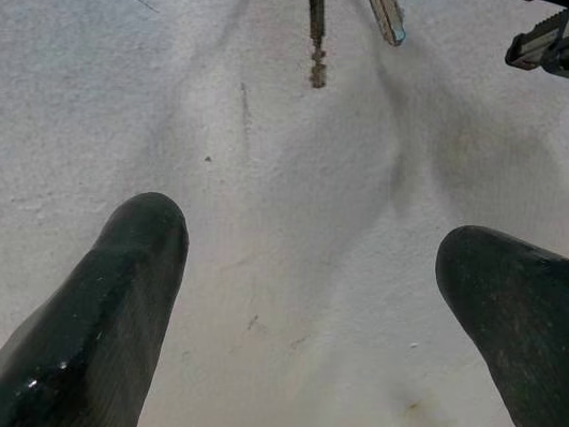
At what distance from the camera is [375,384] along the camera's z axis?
0.252m

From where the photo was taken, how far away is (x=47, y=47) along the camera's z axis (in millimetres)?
138

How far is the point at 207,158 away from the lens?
6.56 inches

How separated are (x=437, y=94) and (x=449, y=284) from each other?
10.2cm

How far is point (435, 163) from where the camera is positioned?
0.192m

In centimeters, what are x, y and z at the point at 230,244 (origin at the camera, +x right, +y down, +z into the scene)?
(-2.3, 1.3, 18.6)

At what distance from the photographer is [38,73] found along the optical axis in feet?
0.462

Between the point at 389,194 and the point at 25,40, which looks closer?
the point at 25,40

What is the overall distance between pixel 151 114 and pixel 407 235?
12.7 centimetres

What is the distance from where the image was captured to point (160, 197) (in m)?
0.100

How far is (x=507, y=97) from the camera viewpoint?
18.4 centimetres

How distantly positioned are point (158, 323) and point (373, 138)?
12.6 cm

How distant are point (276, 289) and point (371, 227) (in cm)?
5.2

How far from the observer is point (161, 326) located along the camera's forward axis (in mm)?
84

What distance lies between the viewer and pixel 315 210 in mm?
189

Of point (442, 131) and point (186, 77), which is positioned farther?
point (442, 131)

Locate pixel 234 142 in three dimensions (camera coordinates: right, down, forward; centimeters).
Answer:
(-1.9, -2.7, 16.6)

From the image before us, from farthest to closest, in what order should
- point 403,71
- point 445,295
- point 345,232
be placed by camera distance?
point 345,232 > point 403,71 > point 445,295

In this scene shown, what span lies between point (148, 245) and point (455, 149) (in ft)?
0.503

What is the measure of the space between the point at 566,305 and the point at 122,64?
14.1 centimetres

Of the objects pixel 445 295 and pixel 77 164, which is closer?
pixel 445 295

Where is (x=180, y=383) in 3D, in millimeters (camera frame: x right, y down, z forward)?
(-51, 83, 215)

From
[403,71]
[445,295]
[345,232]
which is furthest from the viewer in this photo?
[345,232]
